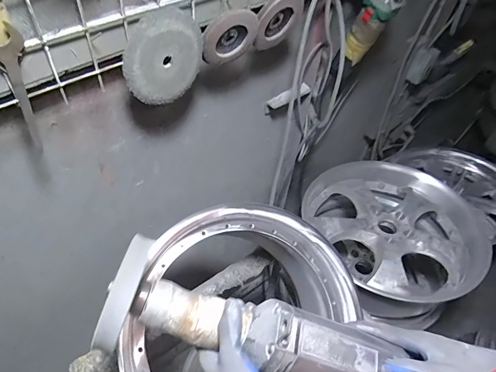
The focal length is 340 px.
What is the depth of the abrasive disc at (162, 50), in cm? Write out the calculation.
Edge pixels: (162, 8), (162, 105)
True size ≈ 14.8 cm
Size in pixels = 105 − 8 = 97 px
Distance from the camera = focal length × true size ÷ size in pixels = 340 × 14.8 ÷ 97 = 51.9 cm
